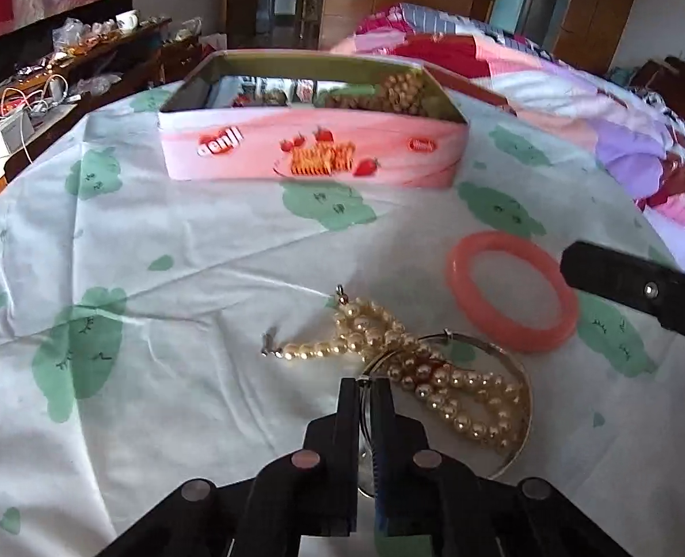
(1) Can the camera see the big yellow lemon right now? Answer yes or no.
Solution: No.
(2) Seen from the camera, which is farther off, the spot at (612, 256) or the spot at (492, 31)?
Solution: spot at (492, 31)
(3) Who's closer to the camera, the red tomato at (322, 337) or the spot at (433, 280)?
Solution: Red tomato not found.
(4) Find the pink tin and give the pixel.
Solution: (313, 154)
